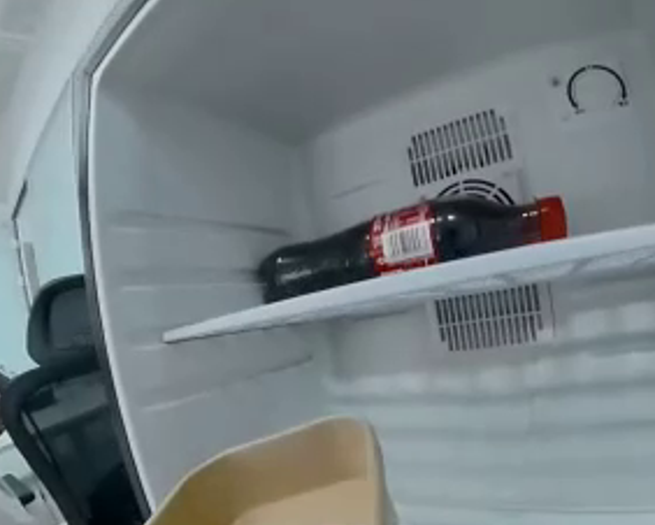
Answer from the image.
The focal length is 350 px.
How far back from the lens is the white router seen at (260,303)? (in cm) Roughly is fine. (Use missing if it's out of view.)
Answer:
missing
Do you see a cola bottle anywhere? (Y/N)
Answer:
Y
